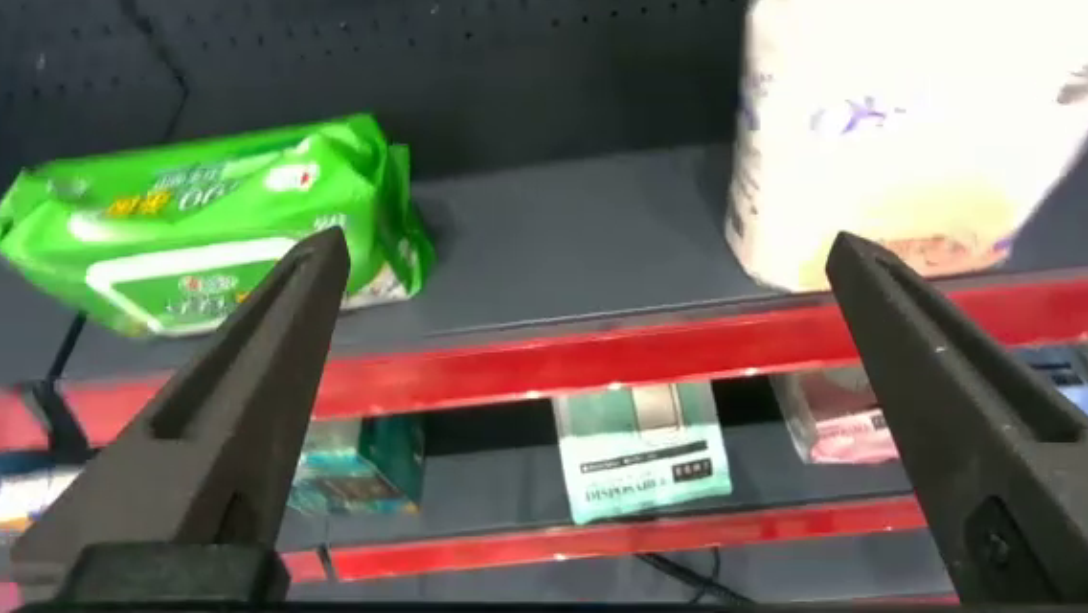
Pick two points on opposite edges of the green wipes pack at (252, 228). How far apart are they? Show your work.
Actual span ≈ 19.8 cm
Endpoints: (10, 265), (411, 204)
Span in pixels = √((411 - 10)² + (265 - 204)²) = 406 px
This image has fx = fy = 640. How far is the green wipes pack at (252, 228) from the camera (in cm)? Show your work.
Depth = focal length · actual span / span in pixels = 640 · 19.8 / 406 = 31.2 cm
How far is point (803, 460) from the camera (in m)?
0.693
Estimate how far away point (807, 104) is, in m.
0.263
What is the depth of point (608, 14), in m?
0.508
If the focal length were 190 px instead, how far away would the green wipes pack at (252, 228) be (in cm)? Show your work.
Depth = focal length · actual span / span in pixels = 190 · 19.8 / 406 = 9.3 cm
